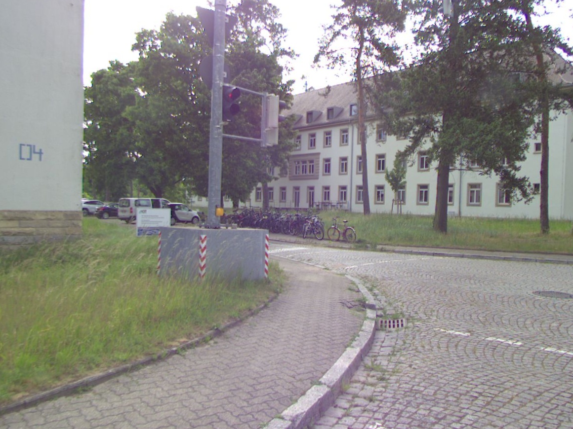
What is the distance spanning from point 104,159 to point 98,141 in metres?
2.68

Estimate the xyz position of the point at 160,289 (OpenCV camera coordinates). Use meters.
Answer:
(-1.50, 0.86, 5.82)

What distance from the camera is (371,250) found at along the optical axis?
17395mm

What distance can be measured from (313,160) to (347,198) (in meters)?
7.72

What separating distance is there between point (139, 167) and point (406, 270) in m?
39.8

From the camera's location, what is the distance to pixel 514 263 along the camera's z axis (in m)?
14.1

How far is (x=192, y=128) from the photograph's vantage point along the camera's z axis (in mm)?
30203

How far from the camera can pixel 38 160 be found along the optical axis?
15141 mm

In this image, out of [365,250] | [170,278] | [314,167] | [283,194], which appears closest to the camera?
[170,278]

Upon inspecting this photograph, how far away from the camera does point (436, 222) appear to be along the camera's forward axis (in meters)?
24.2

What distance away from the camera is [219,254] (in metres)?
7.88

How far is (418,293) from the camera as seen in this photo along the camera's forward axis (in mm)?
9211

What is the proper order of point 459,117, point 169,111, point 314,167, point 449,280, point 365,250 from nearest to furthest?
point 449,280 → point 365,250 → point 459,117 → point 169,111 → point 314,167

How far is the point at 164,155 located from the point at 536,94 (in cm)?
1968

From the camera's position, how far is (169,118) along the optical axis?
28.0 m

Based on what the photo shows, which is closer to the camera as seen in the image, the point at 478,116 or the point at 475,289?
the point at 475,289

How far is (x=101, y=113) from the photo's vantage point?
5368 centimetres

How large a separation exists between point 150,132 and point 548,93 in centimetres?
1951

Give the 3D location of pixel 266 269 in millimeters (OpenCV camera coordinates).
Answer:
(-398, 1071, 9795)

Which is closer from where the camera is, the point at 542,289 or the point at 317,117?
the point at 542,289

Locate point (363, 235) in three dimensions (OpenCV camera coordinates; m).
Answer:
(3.52, 0.93, 22.39)

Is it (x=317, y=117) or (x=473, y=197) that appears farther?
(x=317, y=117)

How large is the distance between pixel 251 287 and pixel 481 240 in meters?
14.2
